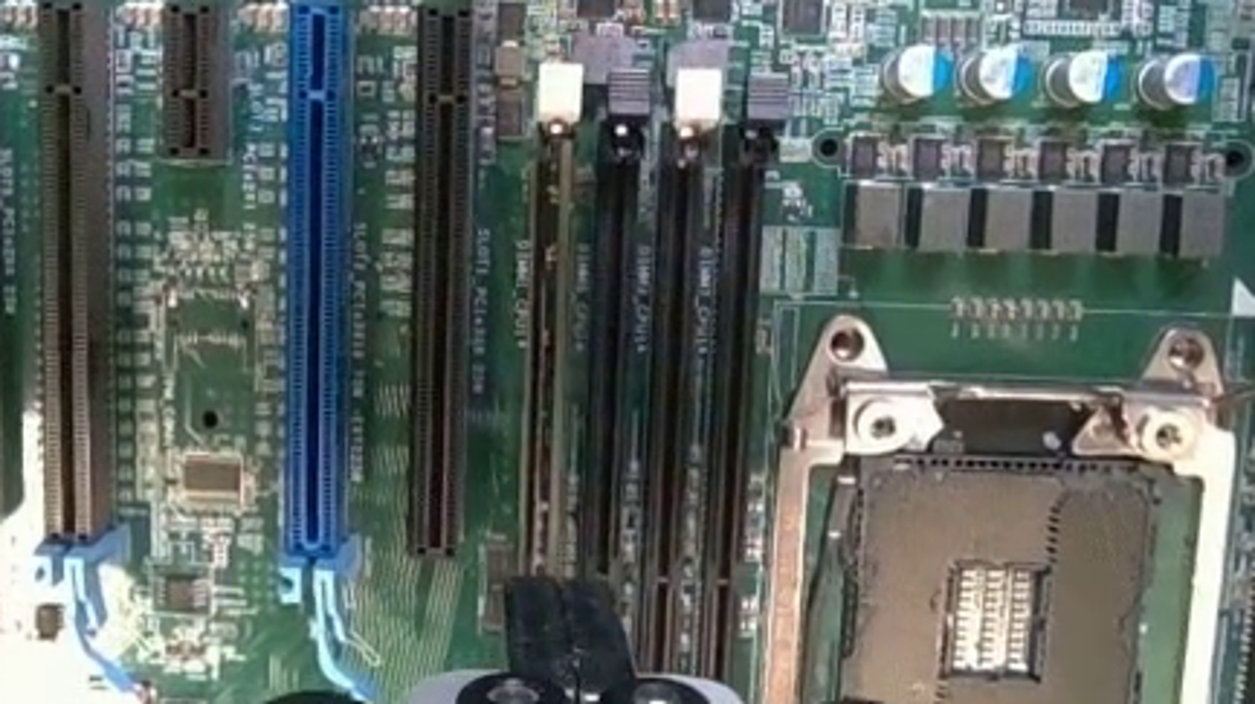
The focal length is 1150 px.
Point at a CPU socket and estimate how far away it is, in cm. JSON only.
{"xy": [986, 572], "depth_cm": 19.2}
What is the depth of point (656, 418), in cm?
19.0
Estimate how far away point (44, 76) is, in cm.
18.1
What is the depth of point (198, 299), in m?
0.193
